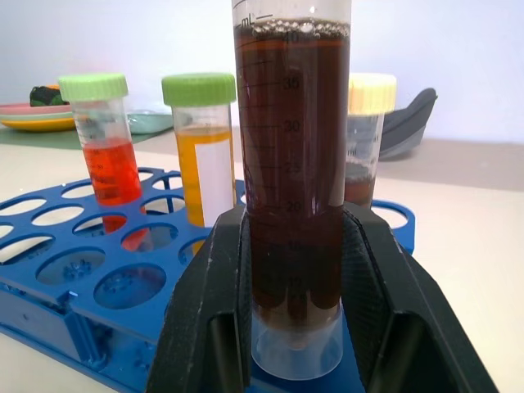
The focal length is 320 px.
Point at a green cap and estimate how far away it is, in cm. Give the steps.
Pixel: (186, 90)
Endpoints: (198, 74), (199, 106)
Apparent size = sqrt((199 - 198)**2 + (106 - 74)**2) = 32 px
Real size ~ 1.5 cm
Depth = focal length * real size / apparent size = 320 * 1.5 / 32 = 15.0 cm
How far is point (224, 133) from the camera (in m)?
0.163
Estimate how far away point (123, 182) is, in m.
0.203
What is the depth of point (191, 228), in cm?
17.1
